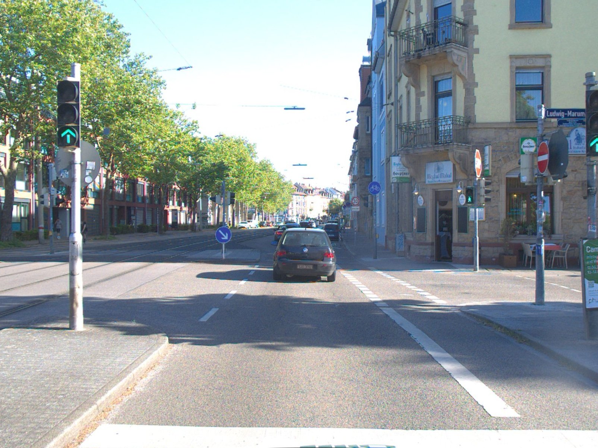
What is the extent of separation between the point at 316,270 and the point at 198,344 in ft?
26.1

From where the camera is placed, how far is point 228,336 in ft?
26.8

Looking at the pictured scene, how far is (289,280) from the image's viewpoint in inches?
644

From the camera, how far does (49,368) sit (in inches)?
230

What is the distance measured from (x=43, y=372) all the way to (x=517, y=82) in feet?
69.6

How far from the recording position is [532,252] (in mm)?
21462

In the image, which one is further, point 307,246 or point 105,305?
point 307,246

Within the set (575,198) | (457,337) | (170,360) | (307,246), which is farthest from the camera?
(575,198)

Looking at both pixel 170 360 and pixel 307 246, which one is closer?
pixel 170 360

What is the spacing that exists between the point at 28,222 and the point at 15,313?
44442 mm

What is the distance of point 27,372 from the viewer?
18.9 feet

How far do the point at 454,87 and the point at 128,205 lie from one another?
190ft

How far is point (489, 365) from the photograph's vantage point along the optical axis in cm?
663

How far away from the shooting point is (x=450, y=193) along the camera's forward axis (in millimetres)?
23704

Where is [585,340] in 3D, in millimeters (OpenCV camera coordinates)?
(3684, 1426, 7663)

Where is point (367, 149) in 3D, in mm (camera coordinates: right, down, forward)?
(6138, -6339, 53883)

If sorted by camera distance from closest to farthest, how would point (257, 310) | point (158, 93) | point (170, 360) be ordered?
point (170, 360)
point (257, 310)
point (158, 93)

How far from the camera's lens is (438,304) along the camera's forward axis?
39.9ft

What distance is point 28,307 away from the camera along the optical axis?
1083cm

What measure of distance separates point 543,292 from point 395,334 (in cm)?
729

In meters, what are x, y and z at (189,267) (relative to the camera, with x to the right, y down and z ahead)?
(-3.65, 1.38, 20.30)

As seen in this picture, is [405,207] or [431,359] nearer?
[431,359]

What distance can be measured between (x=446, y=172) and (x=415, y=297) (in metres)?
11.2
